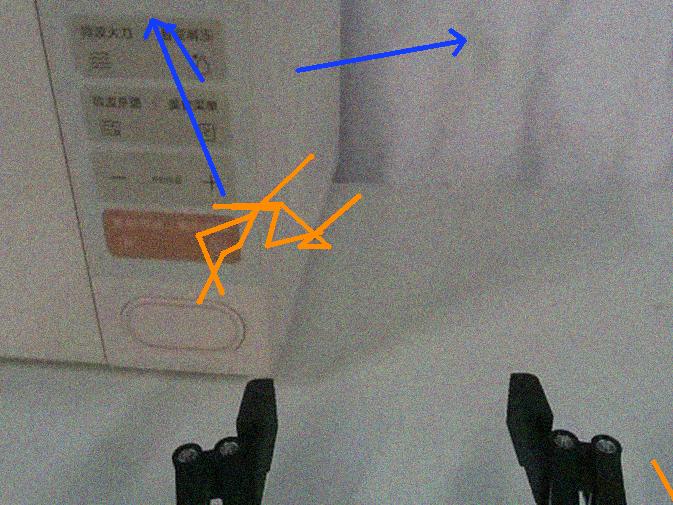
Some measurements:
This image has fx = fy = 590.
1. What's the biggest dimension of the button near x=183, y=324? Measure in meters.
about 0.057 m
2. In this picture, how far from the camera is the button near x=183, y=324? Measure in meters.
about 0.268 m
